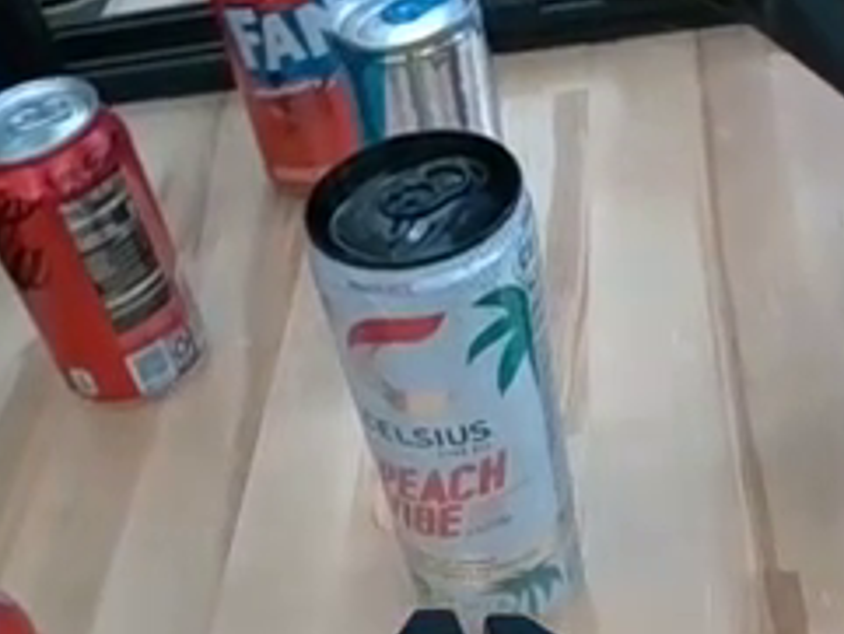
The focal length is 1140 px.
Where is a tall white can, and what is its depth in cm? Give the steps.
Location: (446, 366)
Edges: (352, 391), (546, 361)
Apparent size = √((546 − 352)² + (391 − 361)²) = 196 px
Actual size ≈ 5.1 cm
Distance = focal length × actual size / apparent size = 1140 × 5.1 / 196 = 29.7 cm
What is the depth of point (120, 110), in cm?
67.5
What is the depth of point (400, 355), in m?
0.281
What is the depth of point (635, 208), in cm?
50.7
